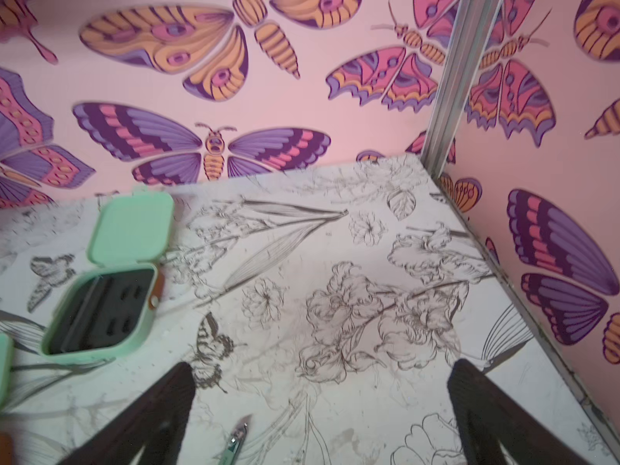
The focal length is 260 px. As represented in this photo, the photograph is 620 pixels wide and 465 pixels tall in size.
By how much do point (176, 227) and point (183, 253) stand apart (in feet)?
0.182

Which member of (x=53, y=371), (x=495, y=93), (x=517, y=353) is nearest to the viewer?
(x=517, y=353)

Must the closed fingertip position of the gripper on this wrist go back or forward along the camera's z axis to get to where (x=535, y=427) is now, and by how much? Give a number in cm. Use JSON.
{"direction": "back", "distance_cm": 3.3}

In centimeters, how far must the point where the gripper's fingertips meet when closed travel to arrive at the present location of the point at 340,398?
19.3

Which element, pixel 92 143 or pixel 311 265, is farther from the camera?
pixel 92 143

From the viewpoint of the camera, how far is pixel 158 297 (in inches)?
13.31

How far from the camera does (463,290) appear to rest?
0.315m

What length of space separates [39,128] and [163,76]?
203mm

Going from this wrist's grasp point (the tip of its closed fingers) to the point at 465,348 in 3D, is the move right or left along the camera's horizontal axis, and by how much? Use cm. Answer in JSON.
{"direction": "right", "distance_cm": 16.2}

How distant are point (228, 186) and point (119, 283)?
0.212 metres

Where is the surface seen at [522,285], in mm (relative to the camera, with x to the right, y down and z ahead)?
(284, 66, 335)

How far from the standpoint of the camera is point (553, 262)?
28.6cm

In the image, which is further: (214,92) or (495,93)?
(214,92)

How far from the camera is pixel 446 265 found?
13.31 inches

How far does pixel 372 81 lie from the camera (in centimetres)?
40.8

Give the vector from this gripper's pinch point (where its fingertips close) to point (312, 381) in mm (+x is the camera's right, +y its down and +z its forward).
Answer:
(-1, 93, 173)

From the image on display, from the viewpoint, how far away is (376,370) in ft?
0.887

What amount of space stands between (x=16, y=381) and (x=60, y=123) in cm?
32.0

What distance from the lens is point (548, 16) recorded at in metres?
0.251

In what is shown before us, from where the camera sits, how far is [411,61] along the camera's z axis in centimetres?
39.1

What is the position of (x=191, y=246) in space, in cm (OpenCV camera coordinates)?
(-17.2, 1.9, 39.1)

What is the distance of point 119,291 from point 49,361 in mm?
88

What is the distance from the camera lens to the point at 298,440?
0.789 feet

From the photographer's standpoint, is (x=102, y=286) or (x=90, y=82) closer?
(x=102, y=286)

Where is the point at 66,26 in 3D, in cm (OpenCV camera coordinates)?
(-29.6, -23.4, 32.5)

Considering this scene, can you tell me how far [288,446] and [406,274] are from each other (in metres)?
0.218

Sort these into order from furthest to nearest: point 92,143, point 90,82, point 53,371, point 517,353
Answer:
point 92,143, point 90,82, point 53,371, point 517,353
